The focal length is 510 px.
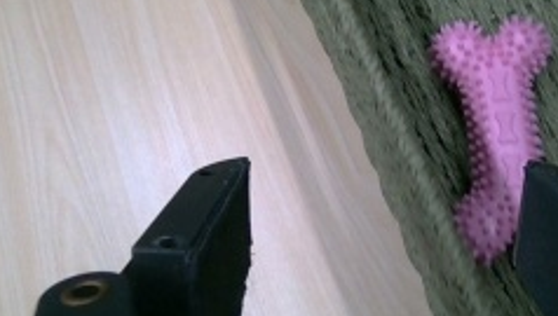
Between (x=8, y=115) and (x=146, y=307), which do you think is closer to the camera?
(x=146, y=307)

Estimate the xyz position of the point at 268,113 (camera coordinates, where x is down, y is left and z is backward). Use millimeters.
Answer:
(-25, 5, -289)

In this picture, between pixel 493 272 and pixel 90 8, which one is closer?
pixel 493 272

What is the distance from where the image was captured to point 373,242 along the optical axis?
255 millimetres

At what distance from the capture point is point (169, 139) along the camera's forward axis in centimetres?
30.0

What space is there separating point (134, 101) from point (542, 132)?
23.0cm

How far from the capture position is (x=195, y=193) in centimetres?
8.8

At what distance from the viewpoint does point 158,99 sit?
309 mm

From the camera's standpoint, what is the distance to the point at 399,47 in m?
0.28

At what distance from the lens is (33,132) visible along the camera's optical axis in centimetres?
32.5

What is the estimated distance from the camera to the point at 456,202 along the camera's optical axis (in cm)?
24.7

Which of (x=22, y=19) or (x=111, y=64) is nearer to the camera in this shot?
(x=111, y=64)

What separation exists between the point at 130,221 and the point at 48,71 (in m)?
0.12

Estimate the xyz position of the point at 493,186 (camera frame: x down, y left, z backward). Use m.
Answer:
(0.013, -0.095, -0.217)

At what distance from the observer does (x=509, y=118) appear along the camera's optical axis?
8.73 inches

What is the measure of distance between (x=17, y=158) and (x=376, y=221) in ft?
0.71

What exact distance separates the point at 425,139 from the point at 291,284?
10.1 cm
